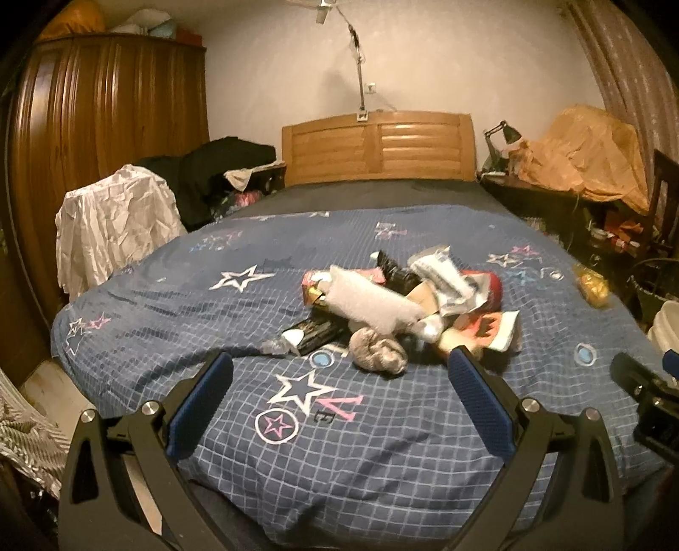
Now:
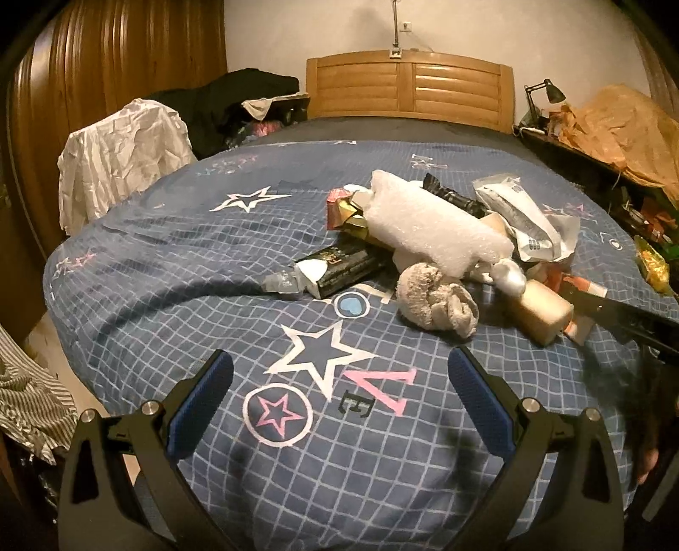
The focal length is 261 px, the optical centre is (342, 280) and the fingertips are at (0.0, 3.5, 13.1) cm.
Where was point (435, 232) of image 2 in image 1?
[369, 307]
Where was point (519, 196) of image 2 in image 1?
[443, 265]
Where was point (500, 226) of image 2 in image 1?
[427, 292]
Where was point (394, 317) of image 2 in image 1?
[350, 365]
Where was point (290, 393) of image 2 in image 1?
[284, 413]
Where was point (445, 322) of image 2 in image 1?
[379, 365]
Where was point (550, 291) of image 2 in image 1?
[463, 334]
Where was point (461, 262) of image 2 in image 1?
[388, 325]
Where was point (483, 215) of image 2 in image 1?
[417, 284]
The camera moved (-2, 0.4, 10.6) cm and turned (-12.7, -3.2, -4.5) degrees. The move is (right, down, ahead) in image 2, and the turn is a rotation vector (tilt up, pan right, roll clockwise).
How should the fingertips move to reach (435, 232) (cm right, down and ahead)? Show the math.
Same point in image 1: (369, 307)
Lens distortion: too large to triangulate
Depth by eye ≈ 18.0 cm
Right of the camera ≈ 6.8 cm
Down from the camera ≈ -3.5 cm
From the fingertips = (right, down, depth) - fingertips = (6.8, -3.5, 18.0) - (0.0, 3.5, 13.1) = (6.8, -7.0, 4.9) cm
Is that point where the fingertips would close? no
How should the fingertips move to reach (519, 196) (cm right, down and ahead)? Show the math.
Same point in image 1: (443, 265)
Lens distortion: too large to triangulate
Depth by eye ≈ 21.0 cm
Right of the camera ≈ 17.9 cm
Down from the camera ≈ -8.6 cm
From the fingertips = (right, down, depth) - fingertips = (17.9, -8.6, 21.0) - (0.0, 3.5, 13.1) = (17.9, -12.1, 7.9) cm
Is that point where the fingertips would close? no
